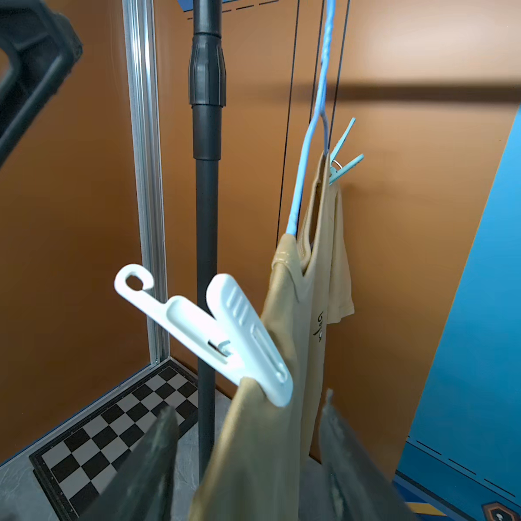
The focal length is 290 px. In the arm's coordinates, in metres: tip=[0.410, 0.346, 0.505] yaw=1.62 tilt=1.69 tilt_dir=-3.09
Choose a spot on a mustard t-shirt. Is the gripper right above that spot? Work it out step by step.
Mustard t-shirt: at (247, 450)
Going straight down, the gripper lands at: (251, 420)
Gap right in the image ≈ -0.001 m
Gap up in the image ≈ -0.005 m
Image right, in the arm's axes = (cos(yaw), sin(yaw)) = (cos(1.62), sin(1.62)) = (-0.049, 0.999)
Image up, in the arm's axes = (-sin(yaw), cos(yaw)) = (-0.999, -0.049)
Move = gap right × image right + gap up × image up = -0.001 × (-0.049, 0.999) + (-0.005) × (-0.999, -0.049) = (0.005, -0.001) m
Target = tip + move = (0.410, 0.346) + (0.005, -0.001) = (0.415, 0.345) m
Distance to move = √(0.005² + (-0.001)²) = 0.005 m
Lined up (within 0.02 m)? 0.005 < 0.02, so yes
